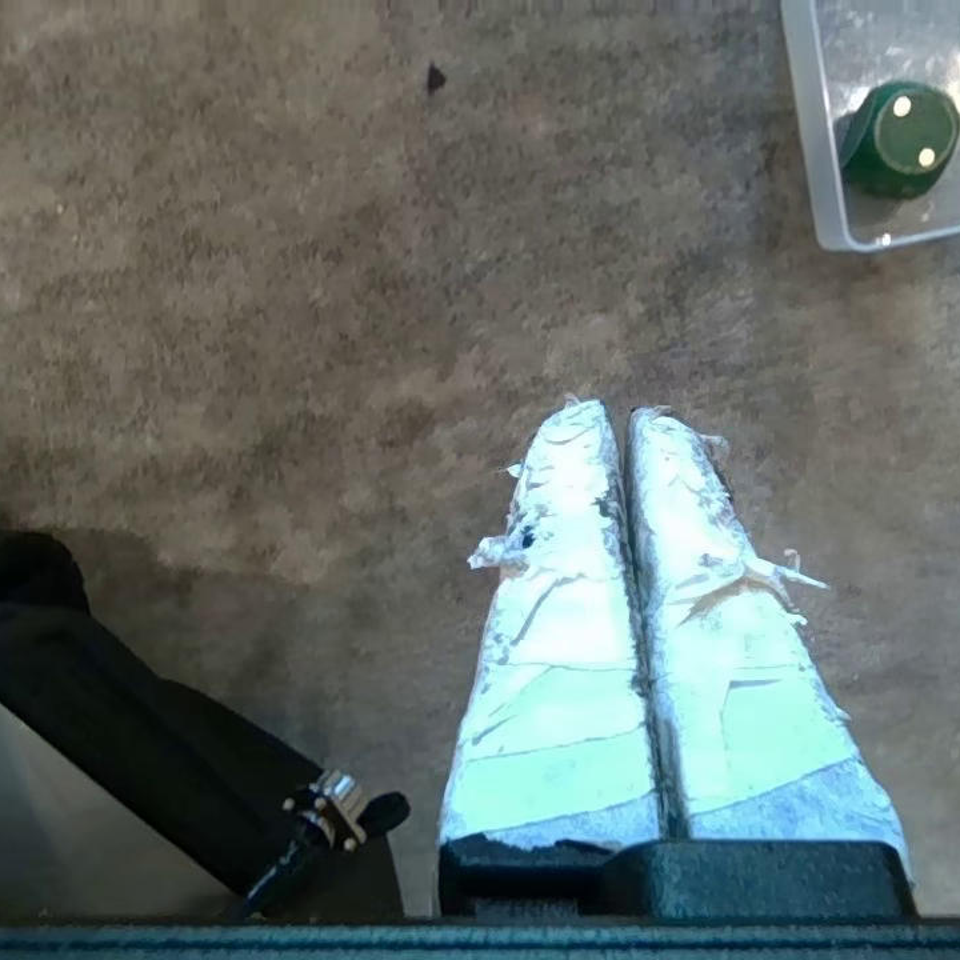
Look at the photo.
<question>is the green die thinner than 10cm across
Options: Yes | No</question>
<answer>Yes</answer>
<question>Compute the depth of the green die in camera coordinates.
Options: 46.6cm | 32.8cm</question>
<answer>46.6cm</answer>
